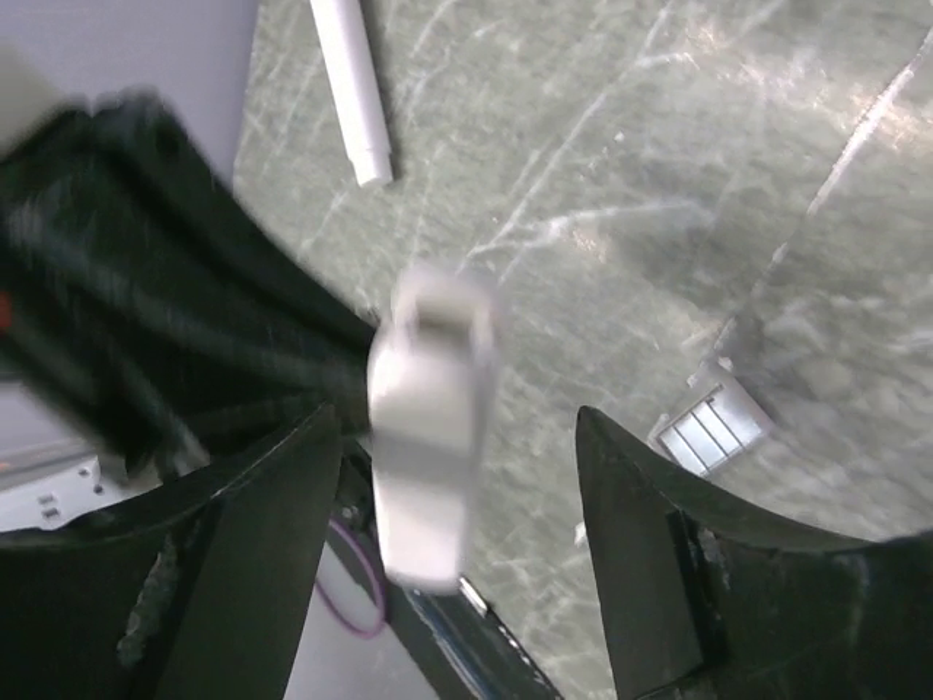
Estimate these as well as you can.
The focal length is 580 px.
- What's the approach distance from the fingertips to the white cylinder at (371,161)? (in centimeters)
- Approx. 28 cm.
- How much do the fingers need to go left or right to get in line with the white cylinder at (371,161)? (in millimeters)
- About 72 mm left.
